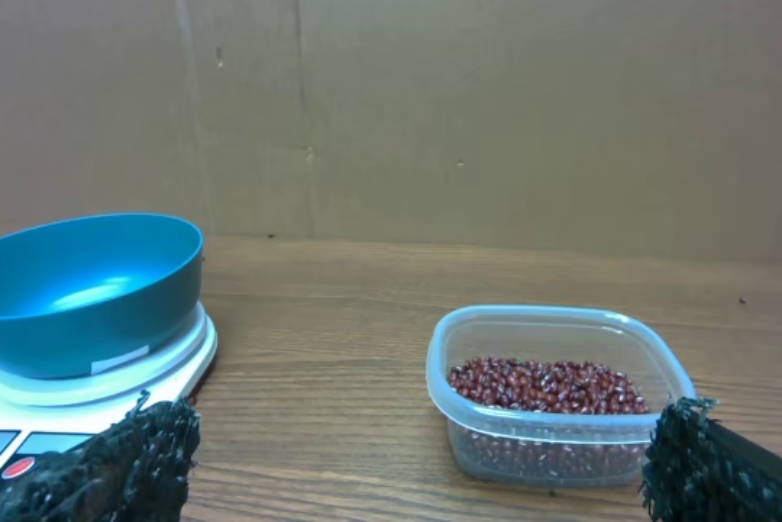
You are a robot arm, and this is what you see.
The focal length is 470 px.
Operator: If this photo were printed across a two-page spread, which page would the white scale near [35, 415] be on, right or left?
(a) right
(b) left
Robot: b
Operator: Which half of the photo could be discarded by mistake without losing the part of the white scale near [35, 415], left or right?
(a) right
(b) left
Robot: a
Operator: Hit the blue bowl near [87, 282] from its left side, as seen in the image: would it move toward the picture's middle?
(a) no
(b) yes
Robot: b
